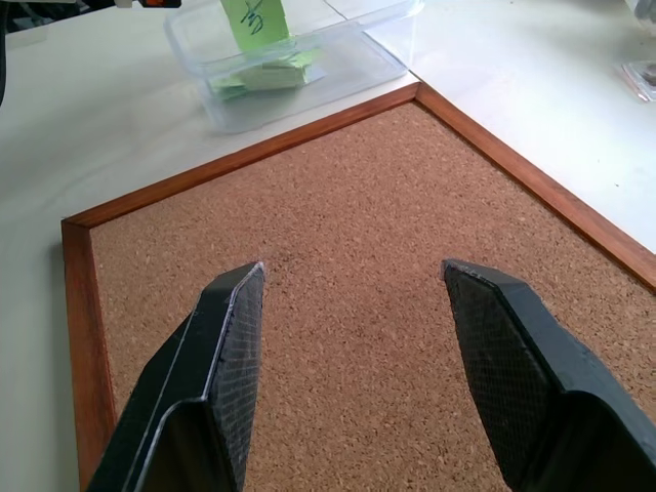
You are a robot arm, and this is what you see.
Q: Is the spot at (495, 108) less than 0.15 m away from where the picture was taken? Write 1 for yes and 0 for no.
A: 0
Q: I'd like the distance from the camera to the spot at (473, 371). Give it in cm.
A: Estimated at 8.9 cm.
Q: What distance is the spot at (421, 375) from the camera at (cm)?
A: 18.8 cm from the camera.
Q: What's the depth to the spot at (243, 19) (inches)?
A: The spot at (243, 19) sits about 11.7 in away.
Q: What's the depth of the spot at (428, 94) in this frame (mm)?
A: The spot at (428, 94) sits about 313 mm away.
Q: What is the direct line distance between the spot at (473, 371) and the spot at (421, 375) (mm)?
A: Roughly 106 mm.
